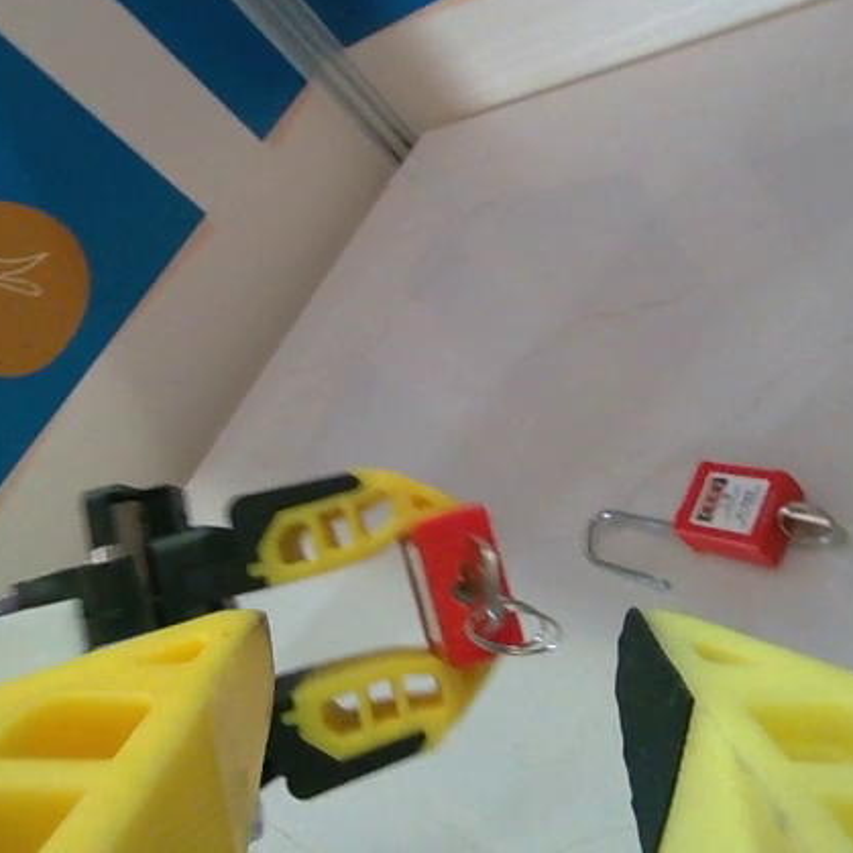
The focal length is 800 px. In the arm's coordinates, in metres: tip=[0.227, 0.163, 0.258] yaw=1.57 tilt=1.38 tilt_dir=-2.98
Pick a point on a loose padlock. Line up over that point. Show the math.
Loose padlock: at (733, 514)
Going straight down, the gripper lands: below the picture
Offset right in the picture ≈ -0.021 m
Offset up in the picture ≈ 0.173 m
Picture right, in the arm's axes = (cos(yaw), sin(yaw)) = (cos(1.57), sin(1.57)) = (0.001, 1.000)
Picture up, in the arm's axes = (-sin(yaw), cos(yaw)) = (-1.000, 0.001)
Move = offset right × picture right + offset up × picture up = -0.021 × (0.001, 1.000) + 0.173 × (-1.000, 0.001) = (-0.173, -0.021) m
Goal = tip + move = (0.227, 0.163) + (-0.173, -0.021) = (0.054, 0.142) m
Length of the move = √((-0.173)² + (-0.021)²) = 0.174 m
Already lined up (within 0.02 m)? 0.174 ≥ 0.02, so no
